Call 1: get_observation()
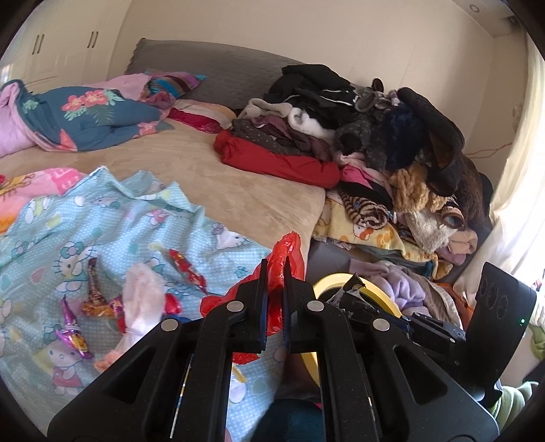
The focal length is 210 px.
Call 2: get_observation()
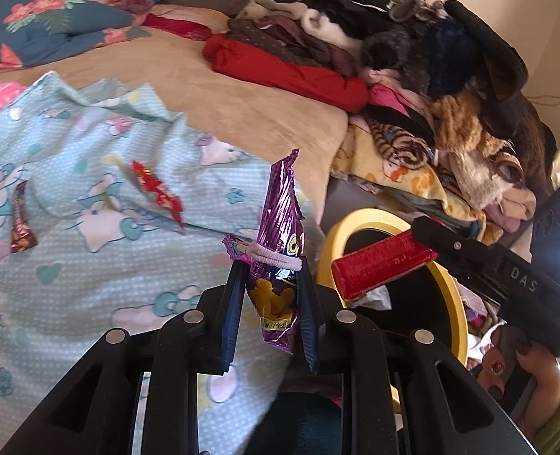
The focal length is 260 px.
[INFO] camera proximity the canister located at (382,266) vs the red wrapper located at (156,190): The canister.
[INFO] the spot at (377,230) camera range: 349 mm.
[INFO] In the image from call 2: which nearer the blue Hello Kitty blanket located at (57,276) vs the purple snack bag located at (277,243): The purple snack bag.
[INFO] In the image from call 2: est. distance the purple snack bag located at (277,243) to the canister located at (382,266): 106 mm.
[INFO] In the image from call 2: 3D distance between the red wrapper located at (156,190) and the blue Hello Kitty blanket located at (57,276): 134 mm.
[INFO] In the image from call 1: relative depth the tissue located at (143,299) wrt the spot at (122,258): -97 mm.
